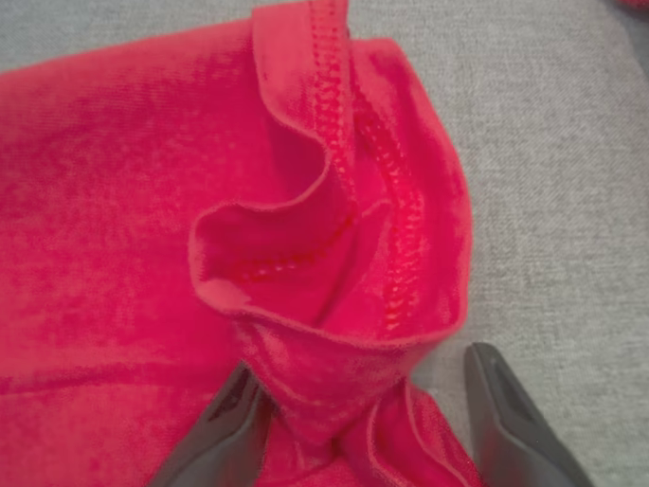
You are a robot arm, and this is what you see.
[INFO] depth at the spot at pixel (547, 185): 5 in.
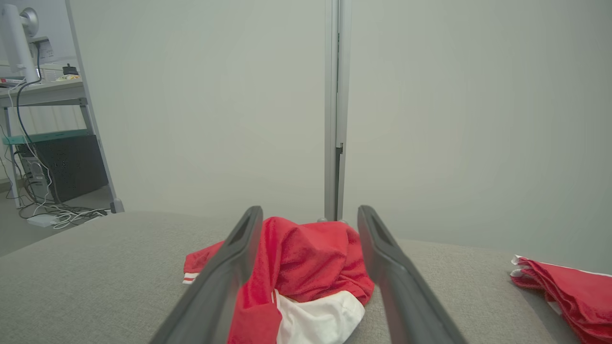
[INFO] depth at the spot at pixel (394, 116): 26 in.
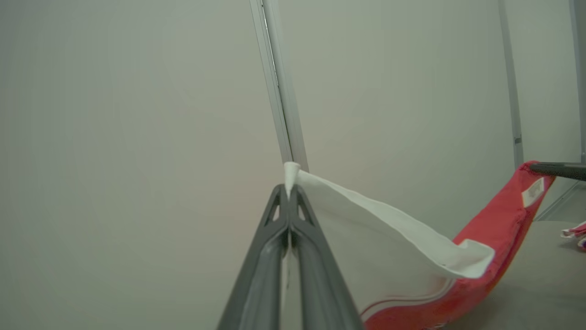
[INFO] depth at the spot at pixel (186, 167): 20 in.
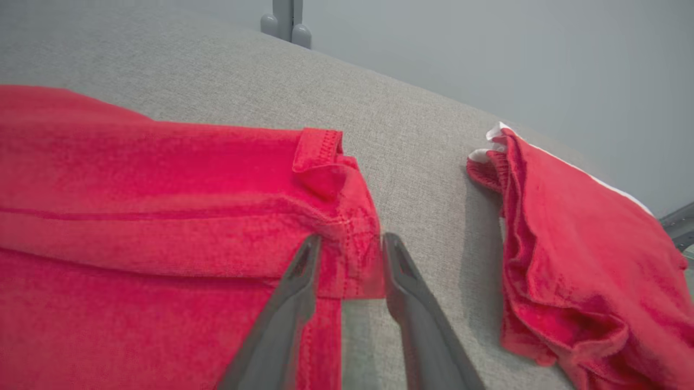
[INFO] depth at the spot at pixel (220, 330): 4 in.
